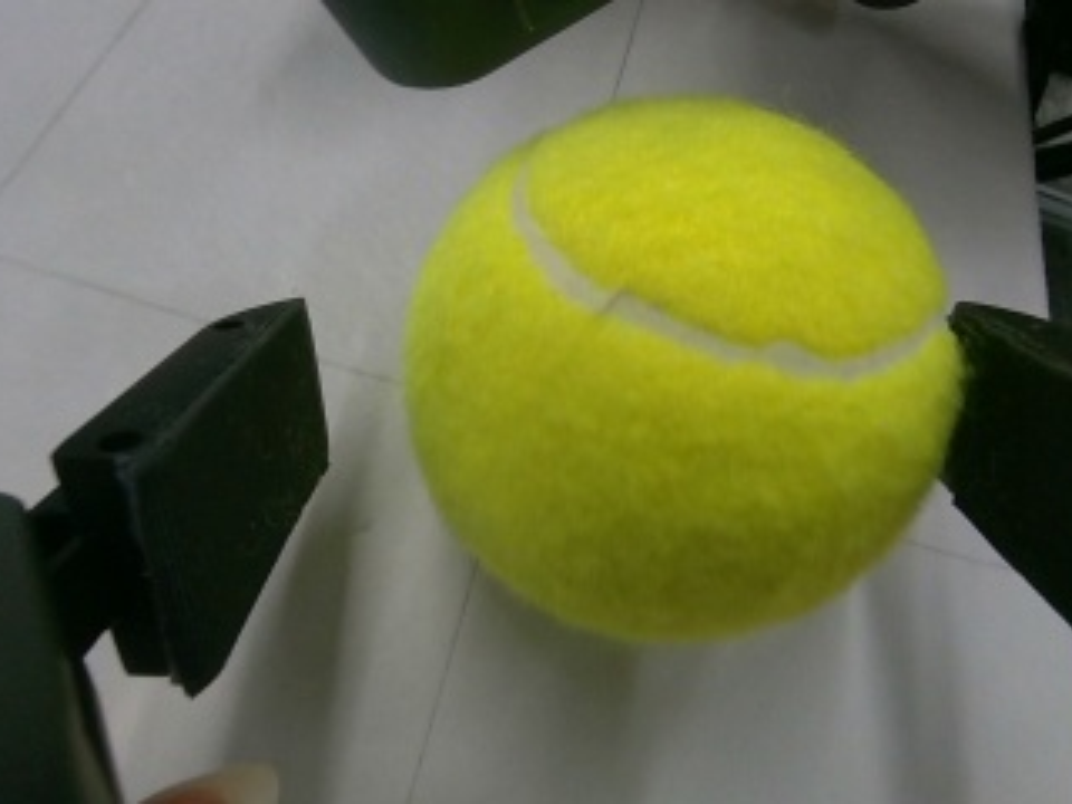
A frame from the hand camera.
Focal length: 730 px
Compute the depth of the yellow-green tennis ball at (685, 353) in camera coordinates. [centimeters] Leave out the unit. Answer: 6.4
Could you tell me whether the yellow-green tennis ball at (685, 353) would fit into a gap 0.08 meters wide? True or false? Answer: true
